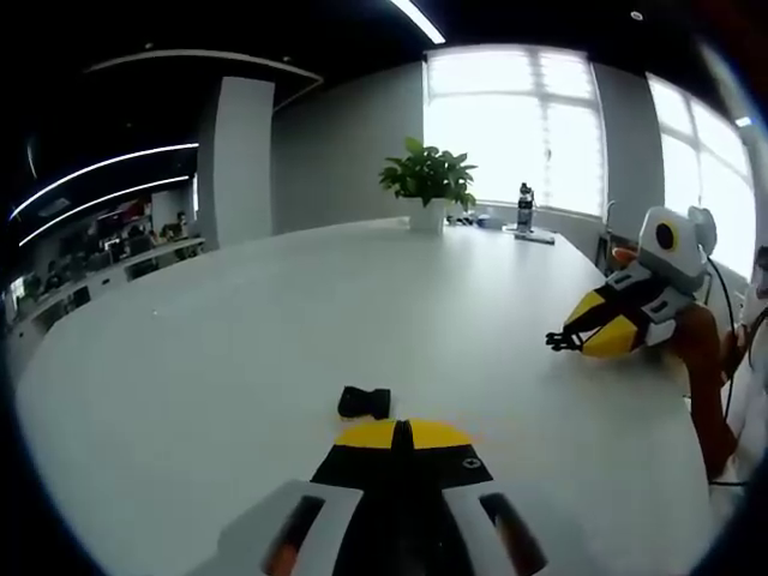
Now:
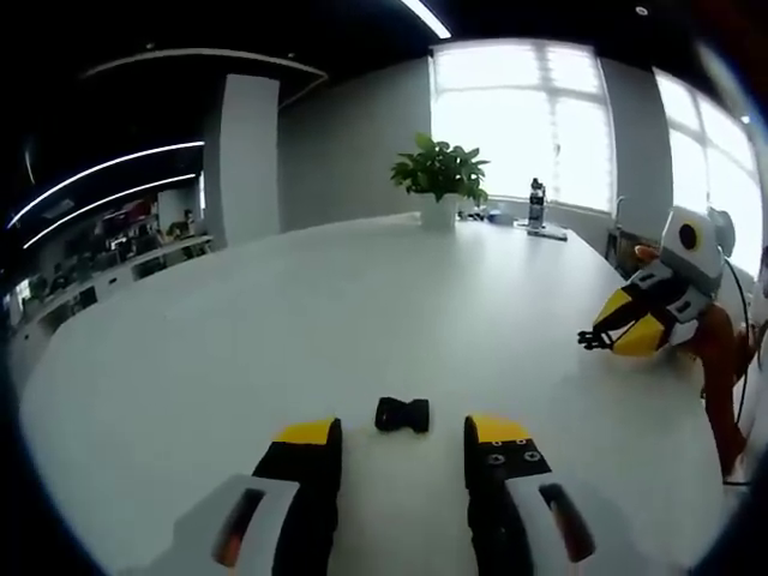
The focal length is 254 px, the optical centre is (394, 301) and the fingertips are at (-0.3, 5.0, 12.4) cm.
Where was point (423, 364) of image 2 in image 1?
[409, 365]
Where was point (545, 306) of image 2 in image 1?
[533, 310]
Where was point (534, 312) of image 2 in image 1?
[522, 315]
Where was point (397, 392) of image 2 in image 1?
[365, 383]
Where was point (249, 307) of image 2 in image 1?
[238, 305]
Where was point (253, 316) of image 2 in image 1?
[242, 313]
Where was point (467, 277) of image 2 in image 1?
[455, 281]
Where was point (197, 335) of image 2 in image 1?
[189, 331]
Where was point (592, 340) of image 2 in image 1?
[560, 341]
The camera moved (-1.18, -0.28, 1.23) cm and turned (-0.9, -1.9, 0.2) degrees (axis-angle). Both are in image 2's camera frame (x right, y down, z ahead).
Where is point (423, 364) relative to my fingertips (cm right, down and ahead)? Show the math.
Match in image 1: (409, 365)
Lens distortion: small
With the camera's turn undone = (409, 365) rotated by (0.9, 1.9, -0.2) degrees = (418, 361)
Disparity in x = 418 - 423 = -5 px, too small to triangulate
Depth: about 17.3 cm
Right of the camera = (x - centre x) * depth / focal length = (423 - 394) * 17.3 / 254 = 2.0 cm
Down from the camera = (y - centre y) * depth / focal length = (364 - 301) * 17.3 / 254 = 4.3 cm
Offset = (right, down, depth) - fingertips = (2.0, 4.3, 17.3) - (-0.3, 5.0, 12.4) = (2.3, -0.7, 4.9) cm
Would closing now pinch that exact spot? no
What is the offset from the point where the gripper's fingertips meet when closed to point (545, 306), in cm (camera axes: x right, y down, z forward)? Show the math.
Match in image 1: (533, 310)
Lens distortion: too large to triangulate
Depth: about 25.2 cm
Right of the camera: about 17.1 cm
Down from the camera: about 0.5 cm
Offset = (right, down, depth) - fingertips = (17.1, 0.5, 25.2) - (-0.3, 5.0, 12.4) = (17.4, -4.5, 12.8) cm
Would closing now pinch that exact spot? no
